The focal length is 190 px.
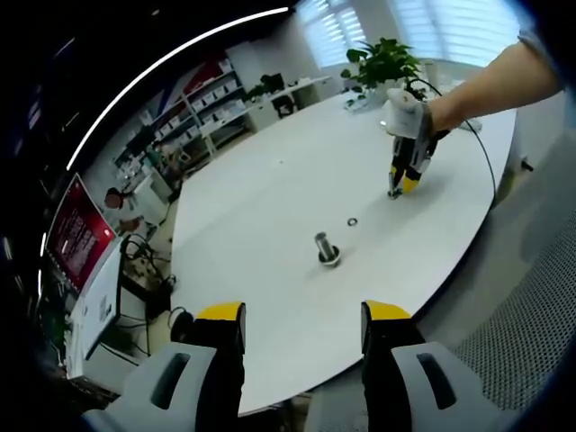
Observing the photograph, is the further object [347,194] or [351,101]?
[351,101]

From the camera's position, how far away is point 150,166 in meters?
3.25

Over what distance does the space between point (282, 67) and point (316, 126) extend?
16.728 ft

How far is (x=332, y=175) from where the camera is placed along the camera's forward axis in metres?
0.49

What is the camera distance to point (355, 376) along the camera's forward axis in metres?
0.19

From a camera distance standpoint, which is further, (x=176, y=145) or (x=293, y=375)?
(x=176, y=145)

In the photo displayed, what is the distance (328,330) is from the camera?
0.795ft

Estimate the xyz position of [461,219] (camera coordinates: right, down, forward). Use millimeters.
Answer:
(305, 0, 265)

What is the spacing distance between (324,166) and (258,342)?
0.47 m

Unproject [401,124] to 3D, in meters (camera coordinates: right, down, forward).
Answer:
(0.153, -0.142, 0.231)

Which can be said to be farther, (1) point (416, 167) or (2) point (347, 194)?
(2) point (347, 194)

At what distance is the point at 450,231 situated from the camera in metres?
0.26

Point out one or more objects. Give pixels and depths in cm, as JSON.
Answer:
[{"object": "larger bolt", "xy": [326, 249], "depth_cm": 29.4}, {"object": "loose washer", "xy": [352, 220], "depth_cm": 36.7}, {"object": "table", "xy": [270, 180], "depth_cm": 59.8}]

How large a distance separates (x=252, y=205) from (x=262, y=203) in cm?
3.5

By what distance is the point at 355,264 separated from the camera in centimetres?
30.2

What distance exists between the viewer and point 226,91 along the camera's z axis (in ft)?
14.20

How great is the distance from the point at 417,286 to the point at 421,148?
0.23m

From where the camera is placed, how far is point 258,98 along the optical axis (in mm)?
3301
